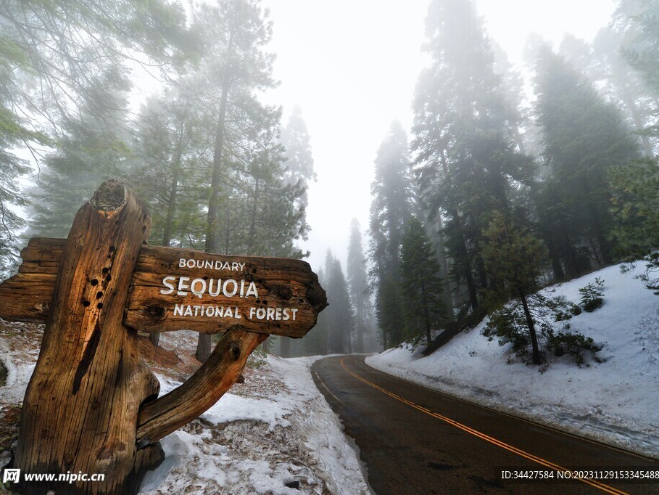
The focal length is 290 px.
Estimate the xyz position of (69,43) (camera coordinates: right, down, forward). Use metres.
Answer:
(-6.56, -5.16, 7.17)

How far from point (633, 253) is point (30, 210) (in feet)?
115

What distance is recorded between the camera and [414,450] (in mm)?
5447

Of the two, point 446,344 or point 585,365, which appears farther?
point 446,344

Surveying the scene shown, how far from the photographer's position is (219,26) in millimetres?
12208

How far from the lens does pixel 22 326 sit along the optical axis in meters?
6.09

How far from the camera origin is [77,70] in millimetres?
7452

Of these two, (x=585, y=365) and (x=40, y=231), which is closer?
(x=585, y=365)

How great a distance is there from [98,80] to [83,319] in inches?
348

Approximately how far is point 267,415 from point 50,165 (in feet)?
27.8

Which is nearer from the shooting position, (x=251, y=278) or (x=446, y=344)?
(x=251, y=278)

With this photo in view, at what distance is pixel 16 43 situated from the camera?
19.8 feet

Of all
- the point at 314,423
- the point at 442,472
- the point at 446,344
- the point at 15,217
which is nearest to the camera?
the point at 442,472

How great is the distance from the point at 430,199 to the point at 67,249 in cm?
2213

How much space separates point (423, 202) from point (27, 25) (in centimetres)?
2274

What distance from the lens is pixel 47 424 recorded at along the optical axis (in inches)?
91.2

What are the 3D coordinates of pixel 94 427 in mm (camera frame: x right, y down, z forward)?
(-1972, 1505, 2385)

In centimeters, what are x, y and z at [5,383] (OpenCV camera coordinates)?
(-427, 179, 372)

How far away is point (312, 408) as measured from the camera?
7167 millimetres

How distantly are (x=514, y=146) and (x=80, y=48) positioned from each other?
25.2m

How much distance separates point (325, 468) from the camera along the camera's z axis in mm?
4382

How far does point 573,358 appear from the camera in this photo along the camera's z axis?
1035cm

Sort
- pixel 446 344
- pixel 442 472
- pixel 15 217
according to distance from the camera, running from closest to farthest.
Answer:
pixel 442 472 → pixel 15 217 → pixel 446 344
